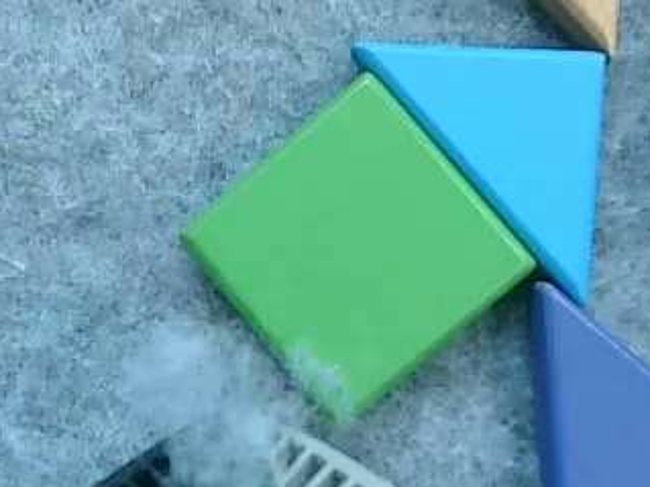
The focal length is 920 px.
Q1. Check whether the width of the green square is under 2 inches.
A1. yes

